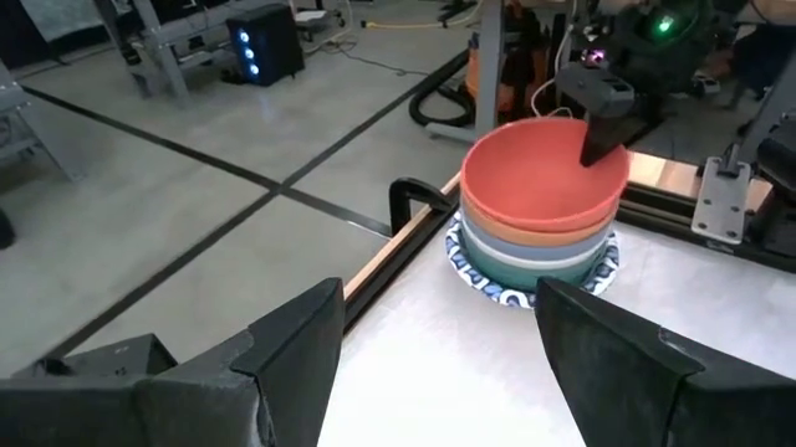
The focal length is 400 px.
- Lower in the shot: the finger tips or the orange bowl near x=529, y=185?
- the finger tips
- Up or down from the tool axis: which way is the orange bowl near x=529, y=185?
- down
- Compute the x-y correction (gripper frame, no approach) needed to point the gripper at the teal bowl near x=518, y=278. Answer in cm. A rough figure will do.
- 11 cm right; 13 cm down
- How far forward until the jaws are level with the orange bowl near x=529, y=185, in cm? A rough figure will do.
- 32 cm
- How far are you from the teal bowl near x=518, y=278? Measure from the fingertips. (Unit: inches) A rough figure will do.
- 12 in
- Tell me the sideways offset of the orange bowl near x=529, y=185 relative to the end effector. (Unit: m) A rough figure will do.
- 0.12 m right
